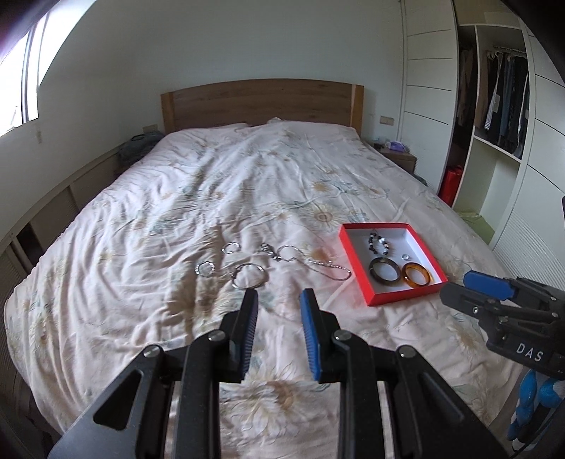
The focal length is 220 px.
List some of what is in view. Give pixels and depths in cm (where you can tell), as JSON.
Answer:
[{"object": "silver chain necklace", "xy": [329, 264]}, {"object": "large silver bangle", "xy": [248, 276]}, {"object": "flowered bedspread", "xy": [198, 197], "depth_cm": 69.3}, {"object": "wooden headboard", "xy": [261, 102], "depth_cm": 163.6}]

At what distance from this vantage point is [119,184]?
90.7cm

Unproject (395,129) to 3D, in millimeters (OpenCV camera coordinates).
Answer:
(1239, -1156, 1872)

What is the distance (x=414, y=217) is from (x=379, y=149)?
1.456 m

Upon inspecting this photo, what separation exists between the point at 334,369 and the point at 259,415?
0.239 m

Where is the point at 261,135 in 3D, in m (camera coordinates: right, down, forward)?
(-0.126, -0.692, 1.349)

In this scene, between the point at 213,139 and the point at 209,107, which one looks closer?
the point at 213,139

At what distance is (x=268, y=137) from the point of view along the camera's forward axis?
132.1 centimetres

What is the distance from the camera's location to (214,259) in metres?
0.456

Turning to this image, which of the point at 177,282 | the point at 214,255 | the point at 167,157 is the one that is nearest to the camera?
the point at 177,282

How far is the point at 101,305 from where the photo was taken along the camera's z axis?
320mm

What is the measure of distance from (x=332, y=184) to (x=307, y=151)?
0.485 metres

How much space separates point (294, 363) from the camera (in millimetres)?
279

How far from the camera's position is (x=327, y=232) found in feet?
1.778

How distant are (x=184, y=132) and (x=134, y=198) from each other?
947 mm

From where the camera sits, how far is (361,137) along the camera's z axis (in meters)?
1.929

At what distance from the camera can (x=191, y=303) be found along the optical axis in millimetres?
370

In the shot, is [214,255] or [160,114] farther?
[160,114]
